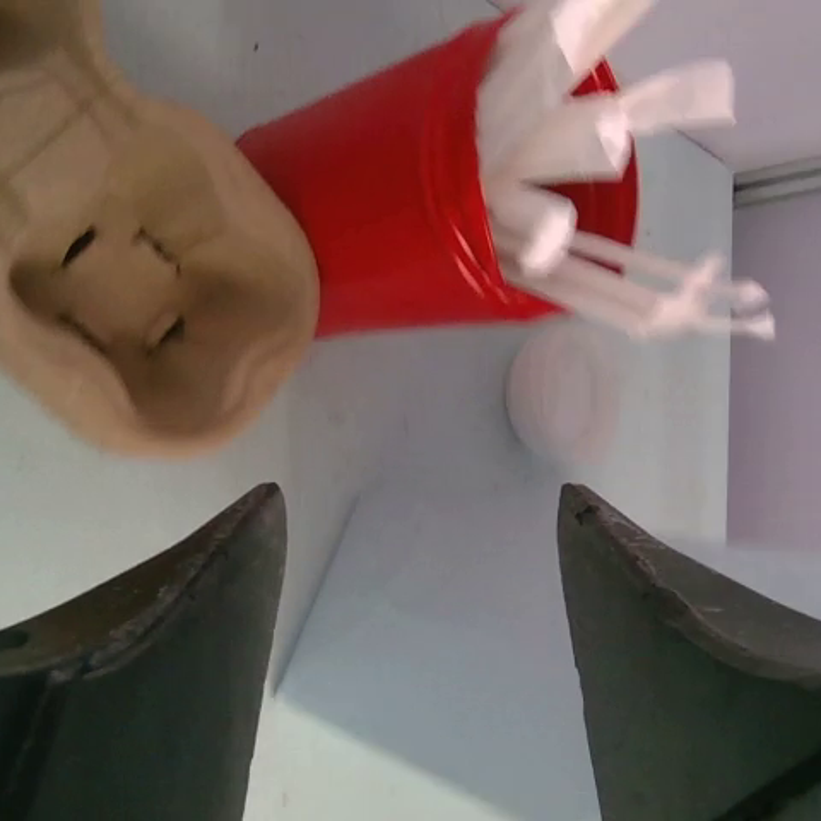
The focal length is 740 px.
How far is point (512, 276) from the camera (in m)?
0.256
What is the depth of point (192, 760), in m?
0.089
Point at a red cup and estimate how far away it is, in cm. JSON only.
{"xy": [366, 161], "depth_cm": 25.4}
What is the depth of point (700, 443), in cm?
69.3
